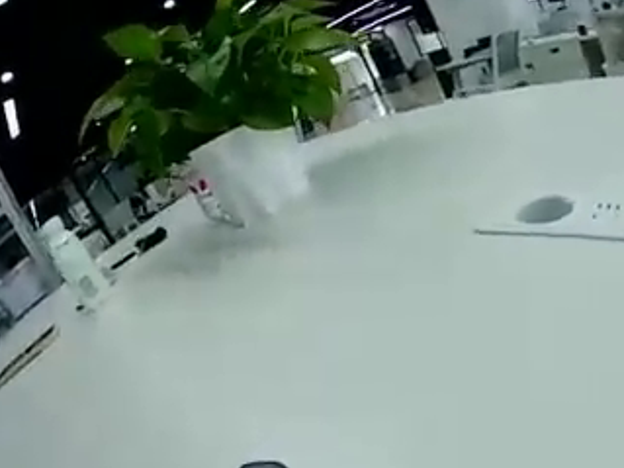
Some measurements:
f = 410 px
**Question:** Determine whether the spot at (466, 286) or the spot at (253, 265) is closer to the camera.
[1] the spot at (253, 265)
[2] the spot at (466, 286)
**Answer:** 2

**Question:** The spot at (609, 214) vs the spot at (57, 431): is the first one nearer the camera?
[1] Yes
[2] No
**Answer:** 1

**Question:** Say how much deeper the spot at (536, 51) sits than the spot at (216, 296).
[1] 37.1 inches
[2] 80.1 inches
**Answer:** 2

**Question:** How far does the camera sit from the spot at (513, 46)?
[1] 69.4 inches
[2] 139.6 inches
[3] 197.9 inches
[4] 98.4 inches
**Answer:** 4

**Question:** What is the distance between the spot at (536, 51) and the spot at (216, 296), measured point to point?
[1] 175.8 inches
[2] 78.5 inches
[3] 117.4 inches
**Answer:** 3

**Question:** What's the straight distance from the spot at (253, 265) over to the spot at (609, 214)?
[1] 12.7 inches
[2] 59.7 inches
[3] 27.5 inches
**Answer:** 1

